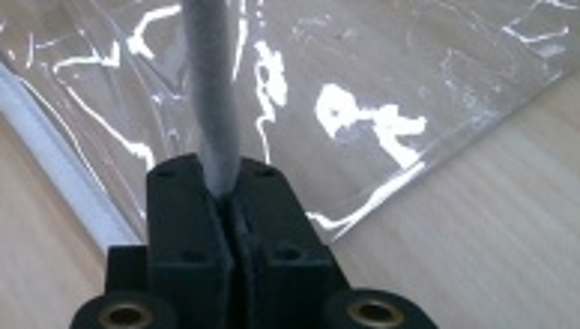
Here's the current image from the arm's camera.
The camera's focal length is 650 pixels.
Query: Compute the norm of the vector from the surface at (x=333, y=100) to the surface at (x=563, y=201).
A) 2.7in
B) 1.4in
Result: A) 2.7in
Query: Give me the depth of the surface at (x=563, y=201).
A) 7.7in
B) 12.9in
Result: A) 7.7in
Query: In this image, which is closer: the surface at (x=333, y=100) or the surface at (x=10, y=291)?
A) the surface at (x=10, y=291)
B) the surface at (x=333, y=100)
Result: A) the surface at (x=10, y=291)
